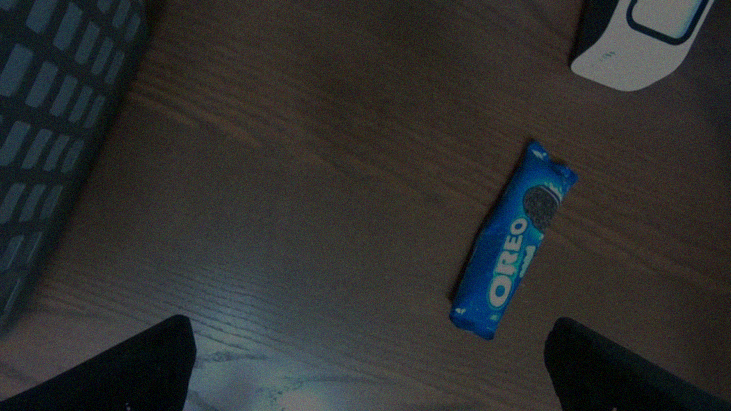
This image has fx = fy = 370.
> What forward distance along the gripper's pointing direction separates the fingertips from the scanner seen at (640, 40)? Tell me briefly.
Roughly 12.0 inches ahead of the tips.
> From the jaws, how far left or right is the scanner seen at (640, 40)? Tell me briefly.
About 10.0 inches right.
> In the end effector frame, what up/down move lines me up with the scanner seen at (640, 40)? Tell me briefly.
Around 2.4 inches up, I think.
